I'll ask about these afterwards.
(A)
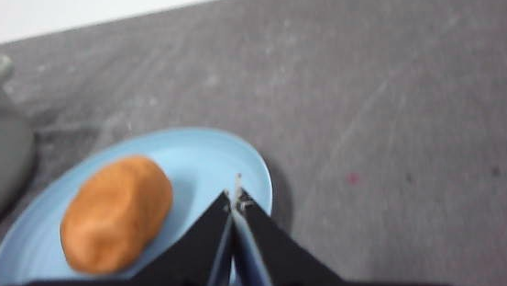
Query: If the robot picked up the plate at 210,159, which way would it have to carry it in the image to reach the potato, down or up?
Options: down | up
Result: down
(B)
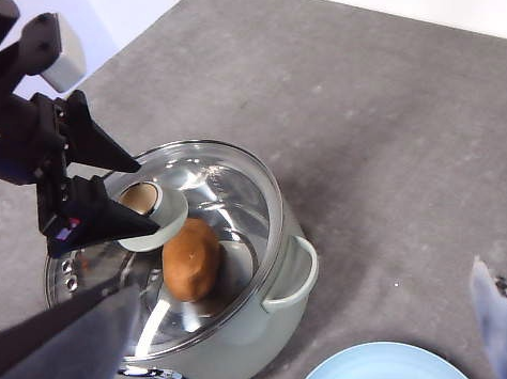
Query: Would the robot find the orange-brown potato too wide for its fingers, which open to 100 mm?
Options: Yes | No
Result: No
